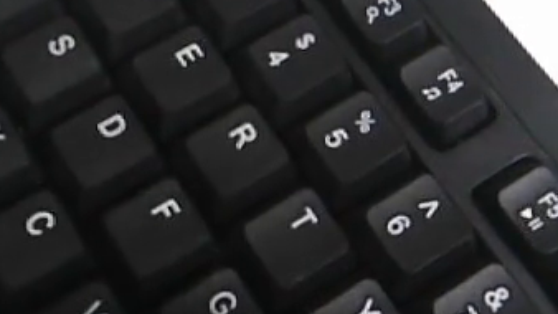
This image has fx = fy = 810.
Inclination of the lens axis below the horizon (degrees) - 67°
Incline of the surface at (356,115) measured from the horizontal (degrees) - 7°
